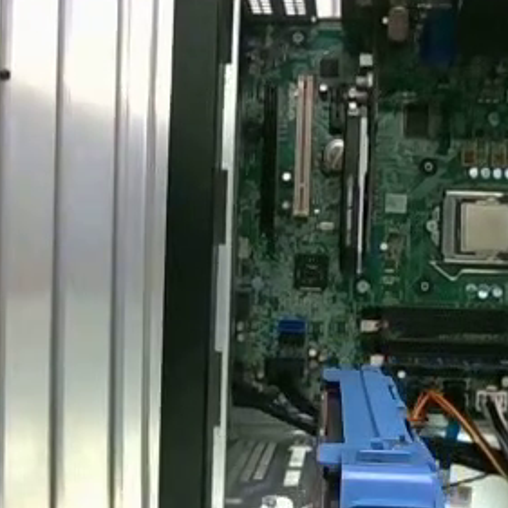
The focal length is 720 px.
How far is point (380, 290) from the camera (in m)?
0.454
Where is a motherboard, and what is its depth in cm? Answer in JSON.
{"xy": [432, 208], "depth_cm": 45.4}
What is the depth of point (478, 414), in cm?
43.5
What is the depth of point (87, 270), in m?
0.478
